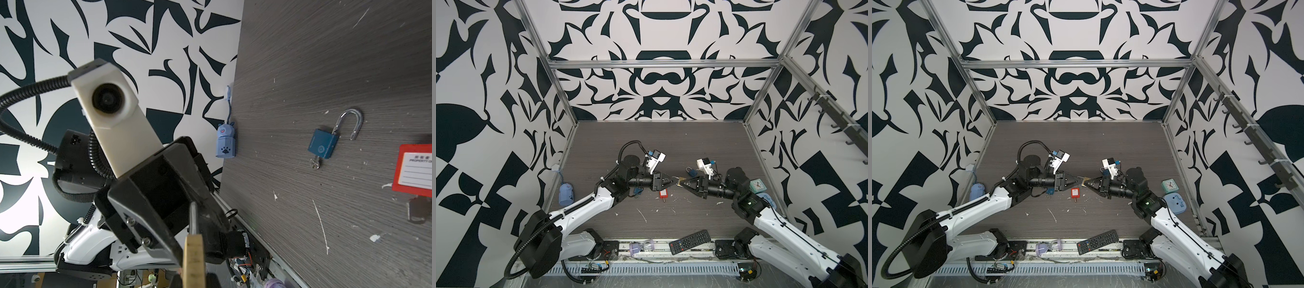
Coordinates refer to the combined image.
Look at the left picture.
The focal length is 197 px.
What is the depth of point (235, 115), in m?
0.643
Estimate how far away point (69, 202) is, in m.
0.698
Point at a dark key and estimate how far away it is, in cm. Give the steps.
Location: (419, 209)
Edges: (420, 196), (420, 224)
Size in the image = 224 - 196 = 28 px
Physical size ≈ 2.6 cm
Depth = focal length · physical size / size in the image = 197 · 2.6 / 28 = 18.3 cm
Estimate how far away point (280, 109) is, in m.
0.423
